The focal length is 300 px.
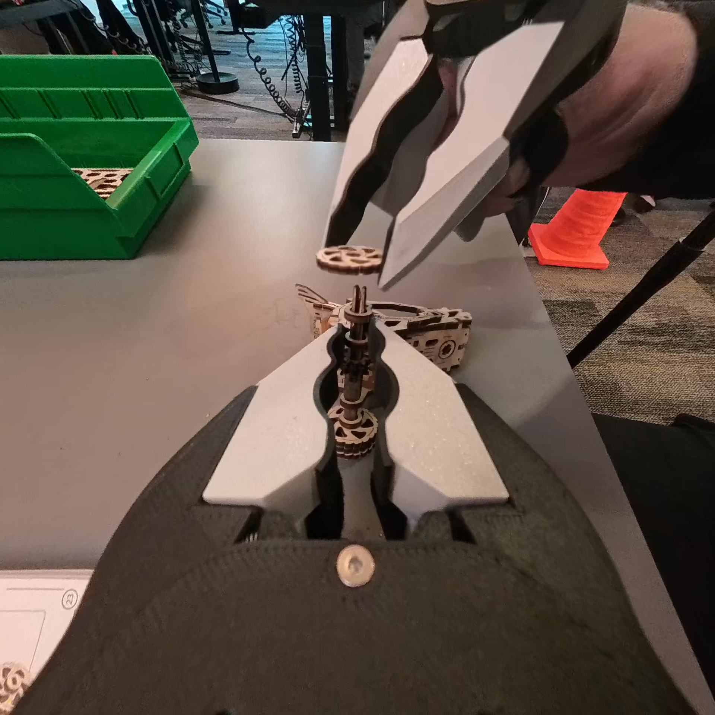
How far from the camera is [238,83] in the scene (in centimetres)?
277.6

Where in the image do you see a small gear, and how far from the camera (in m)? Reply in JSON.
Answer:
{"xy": [352, 429], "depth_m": 0.165}

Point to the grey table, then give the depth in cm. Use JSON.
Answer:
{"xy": [155, 348], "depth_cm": 22.1}

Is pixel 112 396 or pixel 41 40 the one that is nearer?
pixel 112 396

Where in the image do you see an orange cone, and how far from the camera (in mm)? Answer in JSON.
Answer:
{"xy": [572, 232], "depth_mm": 1285}

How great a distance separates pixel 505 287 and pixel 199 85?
3.721 m

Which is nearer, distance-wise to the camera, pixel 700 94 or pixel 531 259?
pixel 700 94

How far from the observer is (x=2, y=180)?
212 millimetres

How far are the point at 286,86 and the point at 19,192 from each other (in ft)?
11.278

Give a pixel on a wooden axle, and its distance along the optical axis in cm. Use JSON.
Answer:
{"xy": [355, 371], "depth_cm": 14.1}

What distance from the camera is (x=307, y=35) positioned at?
113.6cm

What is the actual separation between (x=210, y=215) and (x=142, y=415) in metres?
0.235

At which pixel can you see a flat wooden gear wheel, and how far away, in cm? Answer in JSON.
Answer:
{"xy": [350, 260], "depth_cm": 12.3}

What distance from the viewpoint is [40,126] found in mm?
345

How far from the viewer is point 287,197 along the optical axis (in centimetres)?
34.7

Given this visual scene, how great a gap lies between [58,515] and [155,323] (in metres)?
0.134

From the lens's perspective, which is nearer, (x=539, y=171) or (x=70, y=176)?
(x=539, y=171)

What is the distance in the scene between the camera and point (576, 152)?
0.155 m

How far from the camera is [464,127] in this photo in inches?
4.26

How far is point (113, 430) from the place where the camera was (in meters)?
0.184

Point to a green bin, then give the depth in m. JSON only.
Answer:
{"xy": [89, 155], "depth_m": 0.369}

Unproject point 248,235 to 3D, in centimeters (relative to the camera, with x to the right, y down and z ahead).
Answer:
(-11.1, -12.4, 30.4)

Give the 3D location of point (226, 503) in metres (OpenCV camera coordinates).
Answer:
(-0.027, 0.031, 0.063)
